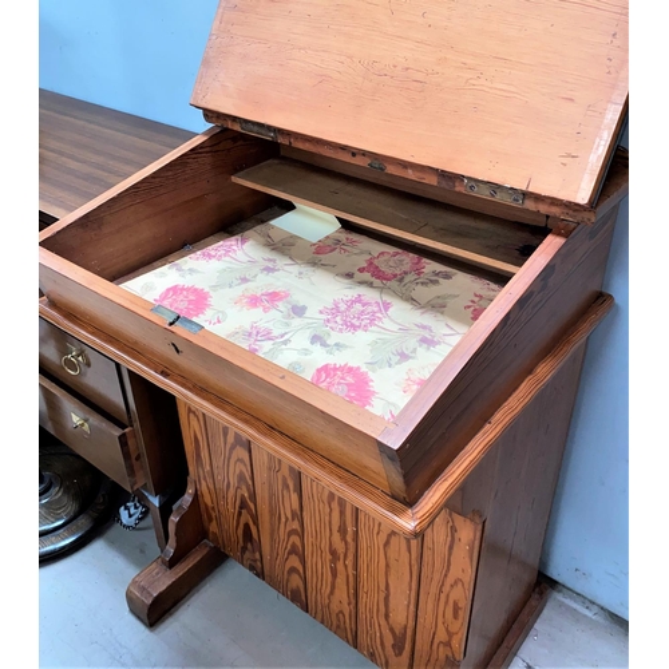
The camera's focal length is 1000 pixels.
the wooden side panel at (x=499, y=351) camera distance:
110.4 cm
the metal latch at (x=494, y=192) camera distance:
116.0 cm
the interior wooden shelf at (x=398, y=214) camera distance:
135.5 cm
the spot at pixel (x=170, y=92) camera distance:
176.8 cm
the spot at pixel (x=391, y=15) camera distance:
123.3 cm
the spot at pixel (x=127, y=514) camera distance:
189.5 cm
